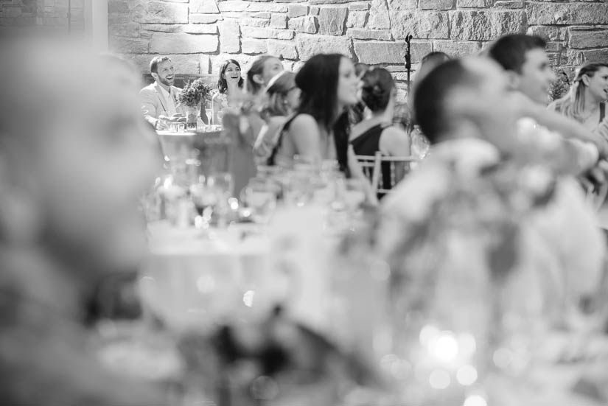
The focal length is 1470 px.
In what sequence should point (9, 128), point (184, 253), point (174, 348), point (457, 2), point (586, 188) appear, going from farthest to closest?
point (457, 2) > point (586, 188) > point (184, 253) > point (174, 348) > point (9, 128)

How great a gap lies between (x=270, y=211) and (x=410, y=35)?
31.7 ft

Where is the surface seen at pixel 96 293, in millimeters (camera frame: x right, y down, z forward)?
(-202, 89, 1432)

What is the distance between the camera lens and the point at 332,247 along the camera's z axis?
8.00ft

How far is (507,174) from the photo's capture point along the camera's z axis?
220 centimetres

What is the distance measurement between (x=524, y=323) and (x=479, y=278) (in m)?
0.16

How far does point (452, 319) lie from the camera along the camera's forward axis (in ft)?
7.19

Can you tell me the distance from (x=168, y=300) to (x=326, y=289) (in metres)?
0.25

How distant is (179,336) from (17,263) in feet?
1.64

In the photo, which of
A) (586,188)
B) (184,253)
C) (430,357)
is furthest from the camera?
(586,188)

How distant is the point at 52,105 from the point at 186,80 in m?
12.6

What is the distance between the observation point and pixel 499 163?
2.24 meters

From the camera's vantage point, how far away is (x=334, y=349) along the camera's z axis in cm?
166

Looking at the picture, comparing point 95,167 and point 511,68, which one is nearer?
point 95,167

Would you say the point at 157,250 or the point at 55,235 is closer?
the point at 55,235

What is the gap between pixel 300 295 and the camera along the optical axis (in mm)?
2317

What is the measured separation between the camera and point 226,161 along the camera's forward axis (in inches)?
174

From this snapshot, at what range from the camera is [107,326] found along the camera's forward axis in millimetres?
1600

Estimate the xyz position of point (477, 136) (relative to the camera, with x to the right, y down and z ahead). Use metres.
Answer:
(0.34, -0.13, 2.85)

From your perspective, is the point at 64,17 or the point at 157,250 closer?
the point at 157,250

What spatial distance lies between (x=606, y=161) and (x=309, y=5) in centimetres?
932

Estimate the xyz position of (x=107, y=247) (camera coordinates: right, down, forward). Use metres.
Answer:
(-0.18, 0.04, 1.36)

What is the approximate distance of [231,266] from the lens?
3.30 metres
